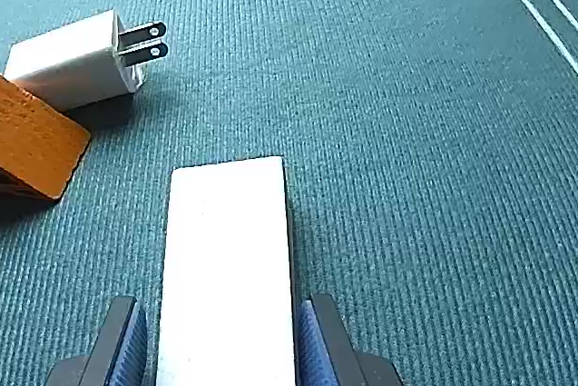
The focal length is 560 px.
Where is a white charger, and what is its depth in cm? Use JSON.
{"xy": [83, 63], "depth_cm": 18.1}
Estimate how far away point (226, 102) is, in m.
0.185
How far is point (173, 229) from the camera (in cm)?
13.2
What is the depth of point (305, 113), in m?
0.174
